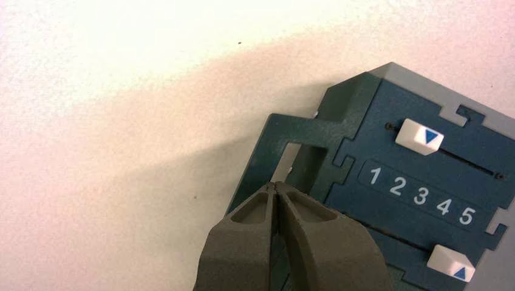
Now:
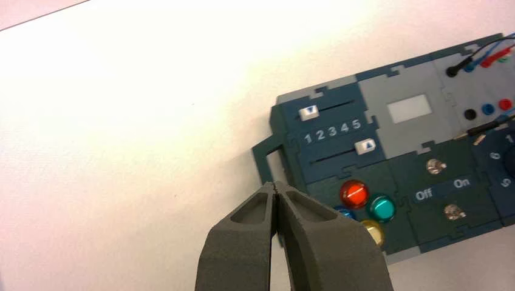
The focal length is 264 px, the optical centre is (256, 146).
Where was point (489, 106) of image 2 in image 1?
out of view
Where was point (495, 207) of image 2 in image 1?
out of view
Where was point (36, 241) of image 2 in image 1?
out of view
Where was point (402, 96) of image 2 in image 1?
out of view
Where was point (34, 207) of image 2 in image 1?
out of view
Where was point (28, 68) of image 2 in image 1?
out of view
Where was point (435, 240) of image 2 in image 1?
out of view
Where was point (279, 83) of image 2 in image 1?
[406, 28]
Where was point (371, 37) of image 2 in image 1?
out of view
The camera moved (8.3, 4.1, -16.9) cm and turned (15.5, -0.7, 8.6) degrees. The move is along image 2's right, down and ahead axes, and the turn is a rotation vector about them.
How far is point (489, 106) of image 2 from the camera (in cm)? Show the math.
In image 1: out of view, so can't triangulate
Estimated depth: about 31.0 cm
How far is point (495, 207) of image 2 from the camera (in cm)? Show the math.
In image 1: out of view, so can't triangulate
Estimated depth: about 29.4 cm
